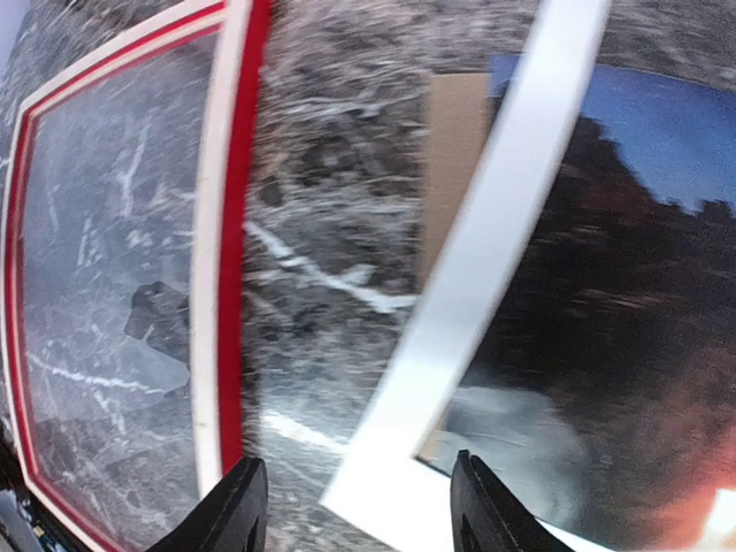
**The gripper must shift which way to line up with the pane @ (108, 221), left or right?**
left

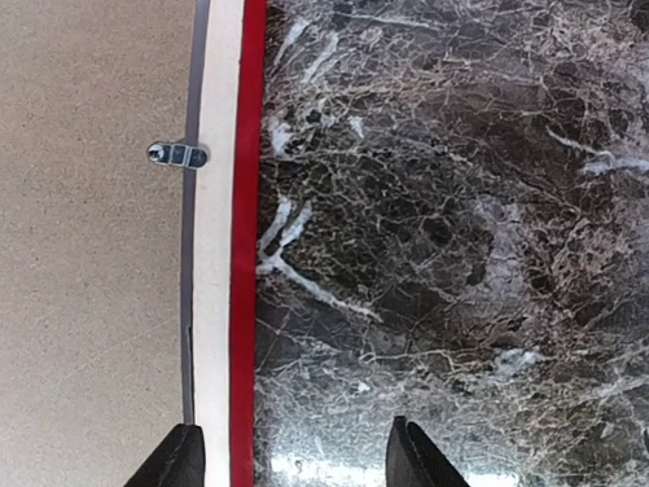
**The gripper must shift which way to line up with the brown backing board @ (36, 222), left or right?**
left

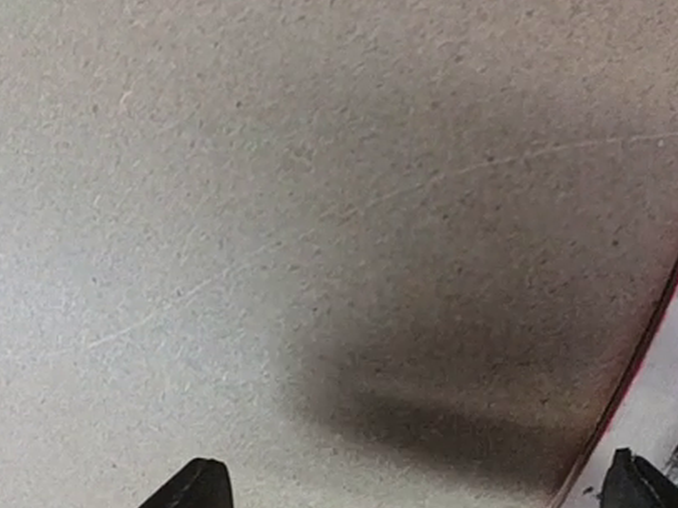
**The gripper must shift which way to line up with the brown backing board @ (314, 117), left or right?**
left

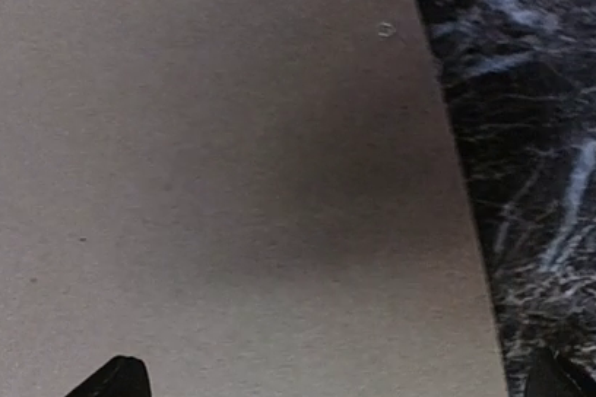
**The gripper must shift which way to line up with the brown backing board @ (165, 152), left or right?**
left

